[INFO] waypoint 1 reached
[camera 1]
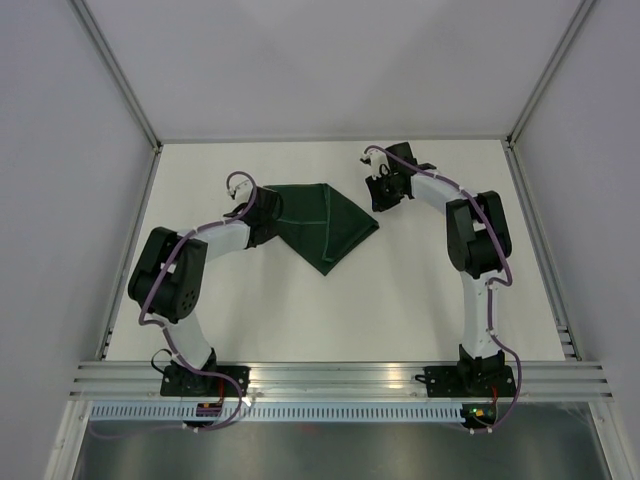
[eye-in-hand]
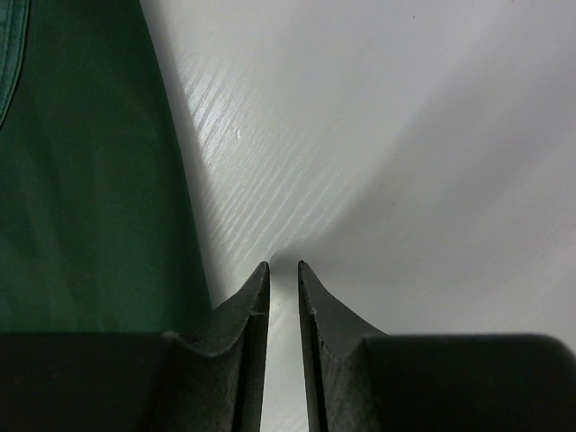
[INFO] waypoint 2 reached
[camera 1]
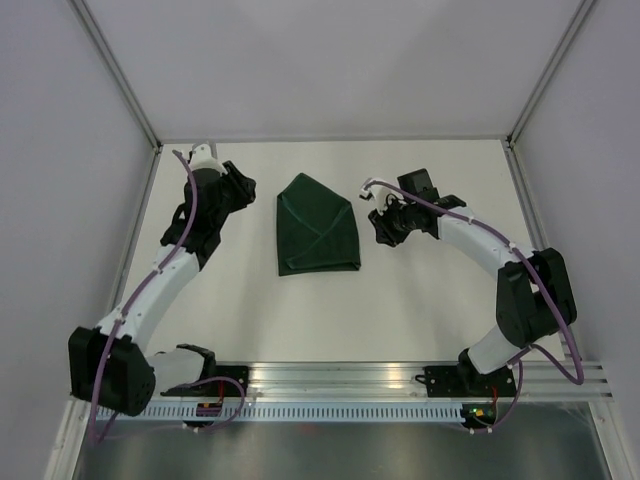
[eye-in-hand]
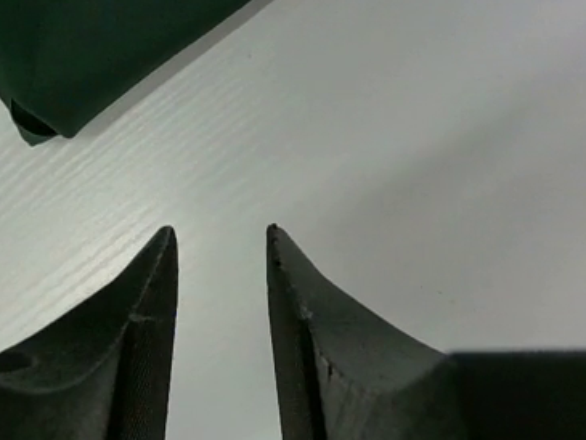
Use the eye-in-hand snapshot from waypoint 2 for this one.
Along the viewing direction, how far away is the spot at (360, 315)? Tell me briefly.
Somewhere near 0.099 m.
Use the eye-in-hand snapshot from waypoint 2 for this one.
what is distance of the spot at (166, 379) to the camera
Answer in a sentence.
That's 0.133 m.
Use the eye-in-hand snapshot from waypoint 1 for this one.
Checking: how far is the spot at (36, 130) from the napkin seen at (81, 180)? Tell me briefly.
0.027 m
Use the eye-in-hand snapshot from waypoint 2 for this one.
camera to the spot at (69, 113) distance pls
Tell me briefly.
Close to 0.217 m.
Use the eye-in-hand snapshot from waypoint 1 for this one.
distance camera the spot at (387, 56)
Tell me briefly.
About 0.128 m.
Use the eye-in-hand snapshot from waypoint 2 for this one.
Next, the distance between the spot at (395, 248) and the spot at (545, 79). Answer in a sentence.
It comes to 0.082 m.
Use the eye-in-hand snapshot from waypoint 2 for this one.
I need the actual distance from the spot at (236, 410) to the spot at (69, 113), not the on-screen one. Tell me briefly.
Estimated: 0.135 m.
